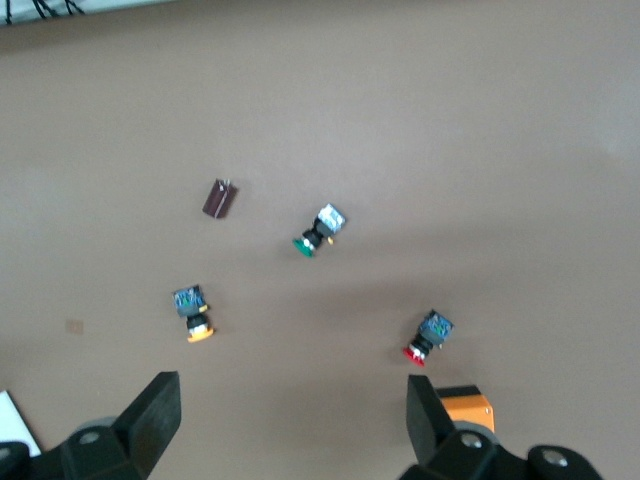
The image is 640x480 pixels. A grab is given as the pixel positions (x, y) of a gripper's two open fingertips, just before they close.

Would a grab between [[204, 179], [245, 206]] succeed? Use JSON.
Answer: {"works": true}

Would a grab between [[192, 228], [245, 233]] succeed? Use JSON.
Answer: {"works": false, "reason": "misses"}

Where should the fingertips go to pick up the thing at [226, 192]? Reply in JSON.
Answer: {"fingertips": [[207, 191], [236, 207]]}

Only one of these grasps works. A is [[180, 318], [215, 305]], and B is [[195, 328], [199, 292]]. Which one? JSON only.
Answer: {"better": "A", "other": "too_narrow"}

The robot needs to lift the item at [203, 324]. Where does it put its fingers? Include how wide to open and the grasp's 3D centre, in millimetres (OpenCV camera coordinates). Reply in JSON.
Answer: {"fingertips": [[184, 284], [216, 333]], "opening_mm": 90, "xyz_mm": [-186, 103, 589]}

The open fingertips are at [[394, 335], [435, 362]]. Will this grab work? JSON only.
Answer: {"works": true}

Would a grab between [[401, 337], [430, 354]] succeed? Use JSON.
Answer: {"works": true}

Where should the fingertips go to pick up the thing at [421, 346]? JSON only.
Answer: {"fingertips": [[410, 325], [444, 346]]}

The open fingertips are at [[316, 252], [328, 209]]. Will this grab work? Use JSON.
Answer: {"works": false, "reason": "too_narrow"}

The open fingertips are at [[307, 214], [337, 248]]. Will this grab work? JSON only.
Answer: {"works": true}

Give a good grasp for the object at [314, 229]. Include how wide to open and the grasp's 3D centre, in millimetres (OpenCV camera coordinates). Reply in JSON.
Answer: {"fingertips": [[306, 218], [337, 246]], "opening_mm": 60, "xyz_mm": [-1, -13, 564]}

